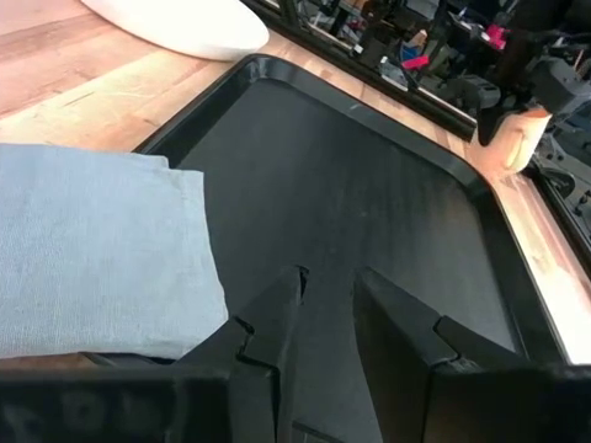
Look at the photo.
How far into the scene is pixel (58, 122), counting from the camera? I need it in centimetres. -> 27.9
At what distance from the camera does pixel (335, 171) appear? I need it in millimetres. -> 395
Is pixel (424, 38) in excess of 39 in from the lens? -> nope
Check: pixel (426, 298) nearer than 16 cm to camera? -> nope
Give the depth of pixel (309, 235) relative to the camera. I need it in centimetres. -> 30.6
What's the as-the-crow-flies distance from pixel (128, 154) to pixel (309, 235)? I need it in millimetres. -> 138
